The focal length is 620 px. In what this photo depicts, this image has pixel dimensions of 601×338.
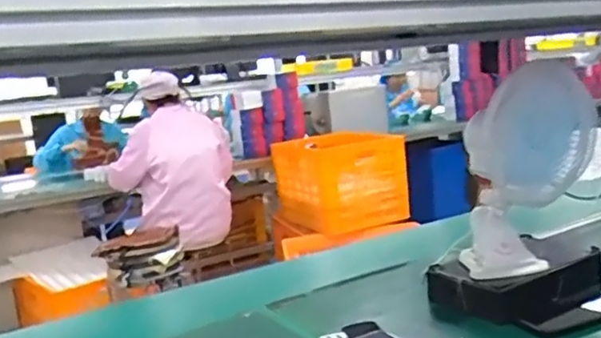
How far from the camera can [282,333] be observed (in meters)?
0.944

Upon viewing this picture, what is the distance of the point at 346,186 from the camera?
2.893m

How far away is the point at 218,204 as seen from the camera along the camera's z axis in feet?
9.308

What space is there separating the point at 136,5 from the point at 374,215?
2510 mm

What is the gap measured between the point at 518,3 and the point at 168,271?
6.371ft

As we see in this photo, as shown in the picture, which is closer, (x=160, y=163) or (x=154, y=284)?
(x=154, y=284)

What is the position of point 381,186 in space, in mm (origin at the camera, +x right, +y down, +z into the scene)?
(378, 81, 2883)

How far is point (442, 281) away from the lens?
97.1 centimetres

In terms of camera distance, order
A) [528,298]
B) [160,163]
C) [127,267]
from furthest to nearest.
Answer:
[160,163]
[127,267]
[528,298]

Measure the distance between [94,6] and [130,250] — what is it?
1989 mm

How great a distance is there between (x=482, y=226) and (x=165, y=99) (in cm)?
199.9

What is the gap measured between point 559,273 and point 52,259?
2358 mm

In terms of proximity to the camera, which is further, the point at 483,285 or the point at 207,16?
the point at 483,285

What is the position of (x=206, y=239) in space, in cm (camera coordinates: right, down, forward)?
(-43.0, 32.2, 285.3)

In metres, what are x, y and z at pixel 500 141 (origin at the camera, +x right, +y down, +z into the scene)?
(0.293, -0.040, 0.901)

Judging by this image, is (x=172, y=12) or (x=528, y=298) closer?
(x=172, y=12)

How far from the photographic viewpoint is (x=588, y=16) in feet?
2.391

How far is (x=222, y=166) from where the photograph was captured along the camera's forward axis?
2855 millimetres

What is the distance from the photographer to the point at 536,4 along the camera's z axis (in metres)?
0.685

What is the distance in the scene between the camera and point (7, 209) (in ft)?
8.553

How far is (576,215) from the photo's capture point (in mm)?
1365

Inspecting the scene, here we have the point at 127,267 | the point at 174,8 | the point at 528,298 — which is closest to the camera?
the point at 174,8

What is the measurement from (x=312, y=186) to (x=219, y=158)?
1.497ft
